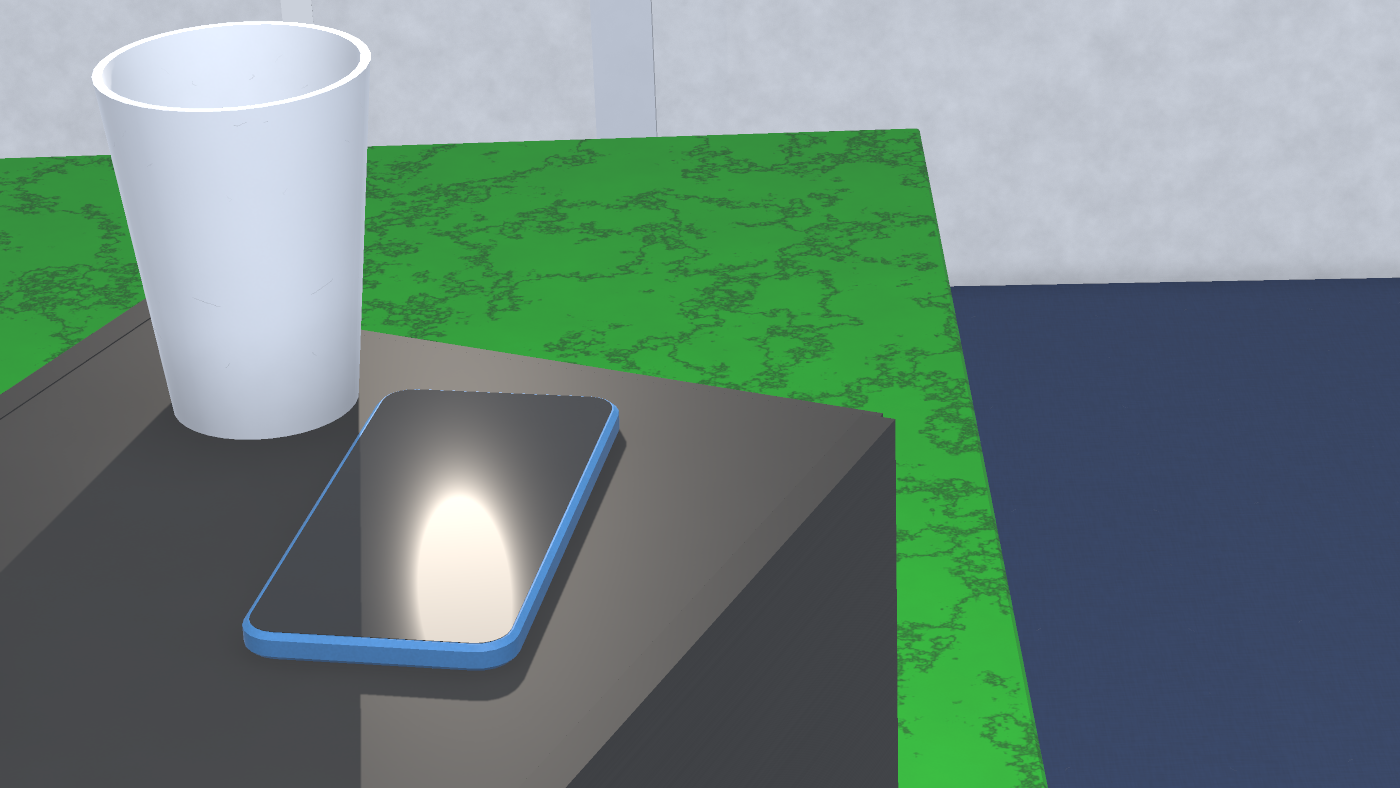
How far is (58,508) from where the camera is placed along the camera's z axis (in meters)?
0.917

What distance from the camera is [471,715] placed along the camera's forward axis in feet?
2.625

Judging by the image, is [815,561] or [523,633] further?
[815,561]

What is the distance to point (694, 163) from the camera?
208.2 centimetres

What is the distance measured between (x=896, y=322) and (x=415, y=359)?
2.789 feet

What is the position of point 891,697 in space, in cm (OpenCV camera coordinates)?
(6.1, 9.7, 98.8)

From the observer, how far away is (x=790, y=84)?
4152 mm

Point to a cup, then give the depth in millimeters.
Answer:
[246,216], 915 millimeters

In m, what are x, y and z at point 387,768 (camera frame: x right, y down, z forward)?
(-0.079, 0.095, 0.778)

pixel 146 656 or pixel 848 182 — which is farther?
pixel 848 182

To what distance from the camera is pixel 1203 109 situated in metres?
4.150

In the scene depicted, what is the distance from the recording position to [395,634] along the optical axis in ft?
2.702

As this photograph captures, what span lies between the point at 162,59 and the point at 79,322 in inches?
36.77

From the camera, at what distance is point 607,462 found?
0.932 m

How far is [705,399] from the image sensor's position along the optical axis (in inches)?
38.22

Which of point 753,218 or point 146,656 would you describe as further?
point 753,218

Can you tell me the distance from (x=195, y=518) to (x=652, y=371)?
0.880 metres

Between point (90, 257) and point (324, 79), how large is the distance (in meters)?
1.035
